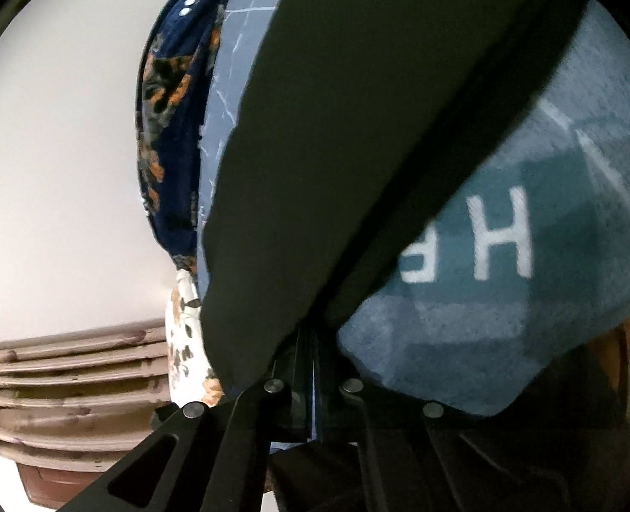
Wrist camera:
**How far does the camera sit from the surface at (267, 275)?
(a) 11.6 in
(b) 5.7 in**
b

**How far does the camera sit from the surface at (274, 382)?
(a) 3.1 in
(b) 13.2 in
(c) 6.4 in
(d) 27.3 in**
a

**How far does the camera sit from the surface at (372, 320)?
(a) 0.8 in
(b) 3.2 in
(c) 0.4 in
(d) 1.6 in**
b

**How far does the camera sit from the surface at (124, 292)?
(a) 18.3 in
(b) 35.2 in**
b

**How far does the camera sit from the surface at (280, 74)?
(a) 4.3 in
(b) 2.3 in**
a

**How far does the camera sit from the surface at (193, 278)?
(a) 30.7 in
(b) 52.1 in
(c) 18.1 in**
a

